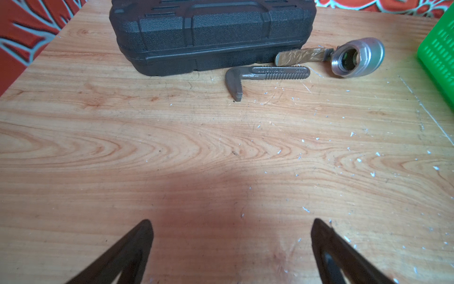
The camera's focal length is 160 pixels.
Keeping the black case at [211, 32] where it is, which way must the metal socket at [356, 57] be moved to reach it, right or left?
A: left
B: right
A
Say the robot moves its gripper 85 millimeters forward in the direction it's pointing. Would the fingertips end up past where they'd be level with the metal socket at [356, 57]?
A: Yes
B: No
B
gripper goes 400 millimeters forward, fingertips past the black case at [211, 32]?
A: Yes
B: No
A
